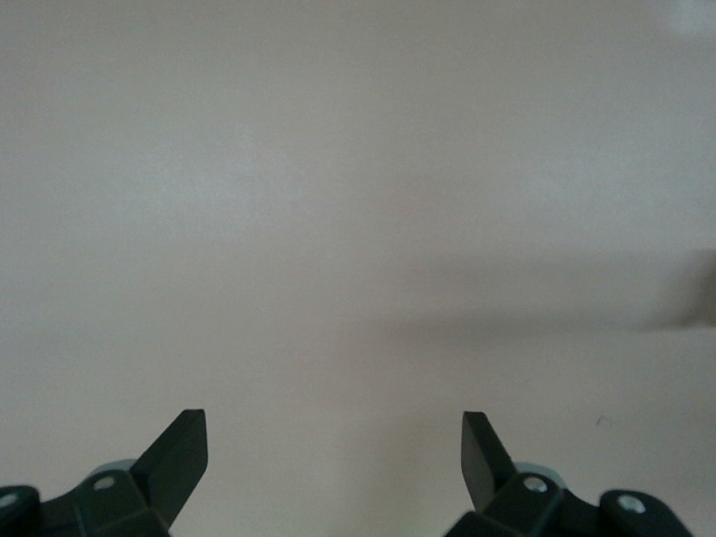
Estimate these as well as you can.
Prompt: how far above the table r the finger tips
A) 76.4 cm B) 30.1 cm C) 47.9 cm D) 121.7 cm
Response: C

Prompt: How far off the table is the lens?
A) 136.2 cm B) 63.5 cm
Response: B

